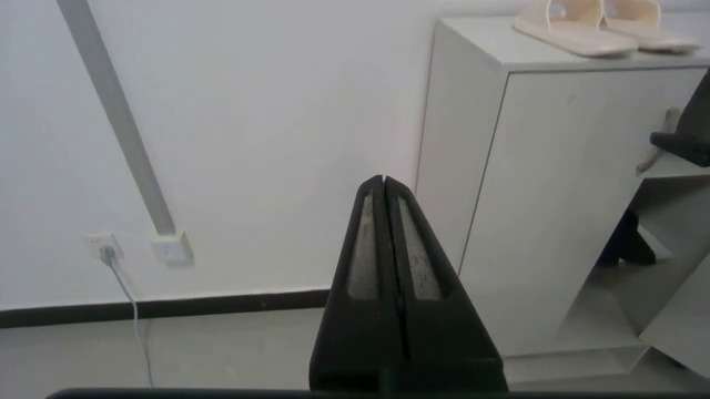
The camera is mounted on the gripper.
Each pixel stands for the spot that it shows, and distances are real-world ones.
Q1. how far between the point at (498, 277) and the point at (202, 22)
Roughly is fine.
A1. approximately 53cm

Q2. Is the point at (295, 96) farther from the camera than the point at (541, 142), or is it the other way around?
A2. the point at (295, 96)

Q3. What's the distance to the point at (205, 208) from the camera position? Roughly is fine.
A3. approximately 63cm

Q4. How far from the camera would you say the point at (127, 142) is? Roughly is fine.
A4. approximately 54cm

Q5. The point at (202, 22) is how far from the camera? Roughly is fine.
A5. approximately 47cm

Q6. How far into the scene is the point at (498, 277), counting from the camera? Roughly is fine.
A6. approximately 50cm

